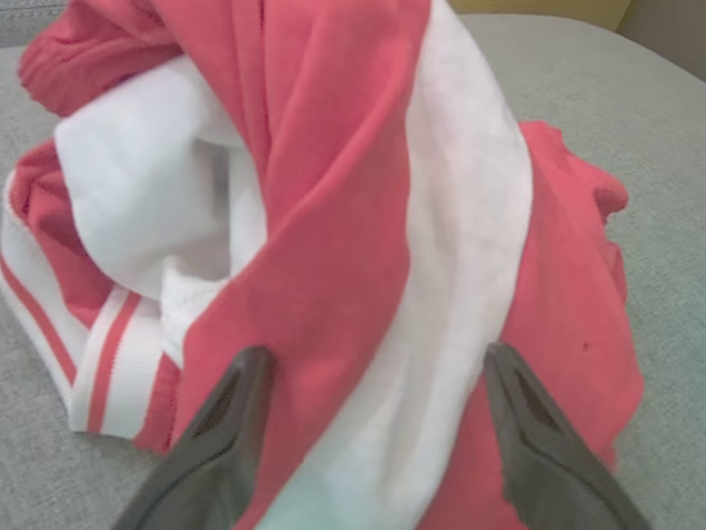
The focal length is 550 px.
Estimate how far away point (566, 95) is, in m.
0.36
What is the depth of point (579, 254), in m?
0.15
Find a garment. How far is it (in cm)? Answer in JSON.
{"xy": [292, 195], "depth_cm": 10.0}
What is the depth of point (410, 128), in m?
0.12
